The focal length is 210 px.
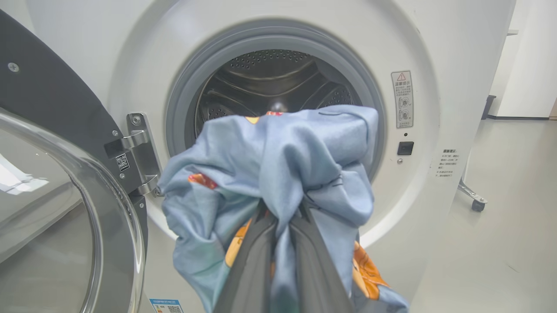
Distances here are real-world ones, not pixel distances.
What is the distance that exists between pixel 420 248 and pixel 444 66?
0.310 m

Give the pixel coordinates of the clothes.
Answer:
[278, 165]

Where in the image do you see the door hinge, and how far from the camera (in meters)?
(139, 152), 0.316 meters

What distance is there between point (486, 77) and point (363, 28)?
0.596 ft

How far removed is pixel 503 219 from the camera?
3.367 ft

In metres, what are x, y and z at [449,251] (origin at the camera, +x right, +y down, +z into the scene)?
(0.655, 0.327, 0.803)

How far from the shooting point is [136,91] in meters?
0.283

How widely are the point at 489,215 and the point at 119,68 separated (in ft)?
5.054

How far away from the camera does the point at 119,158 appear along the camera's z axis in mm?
265

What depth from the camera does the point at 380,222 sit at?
1.298ft

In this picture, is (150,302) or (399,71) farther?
(150,302)

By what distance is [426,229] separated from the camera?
0.371 metres

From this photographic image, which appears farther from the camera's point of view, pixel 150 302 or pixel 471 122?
pixel 150 302

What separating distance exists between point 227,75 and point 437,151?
34.4 cm

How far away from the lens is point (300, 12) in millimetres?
259

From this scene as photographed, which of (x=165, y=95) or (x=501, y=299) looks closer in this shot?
(x=165, y=95)

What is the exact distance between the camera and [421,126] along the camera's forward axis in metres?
0.314

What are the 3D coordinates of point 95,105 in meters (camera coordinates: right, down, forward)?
(-0.206, -0.069, 0.230)

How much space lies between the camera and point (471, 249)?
2.697 feet

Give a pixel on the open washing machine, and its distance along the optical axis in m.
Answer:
[435, 52], 0.265 m
